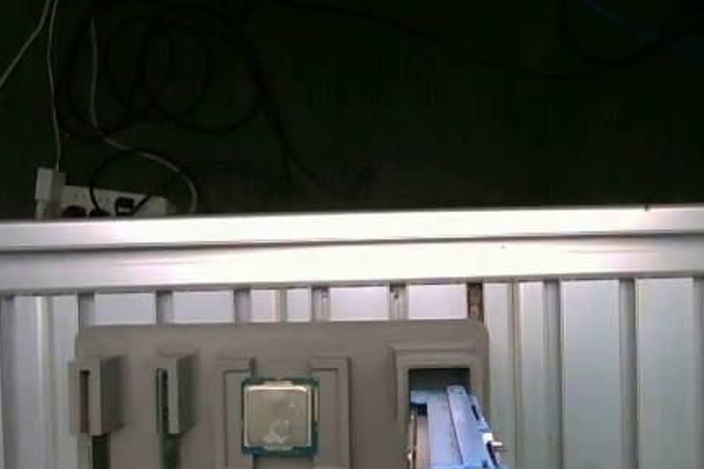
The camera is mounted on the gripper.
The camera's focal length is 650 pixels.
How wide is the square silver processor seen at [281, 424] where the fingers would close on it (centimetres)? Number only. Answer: 3.4
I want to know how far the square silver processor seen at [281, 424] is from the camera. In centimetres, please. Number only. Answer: 31.0
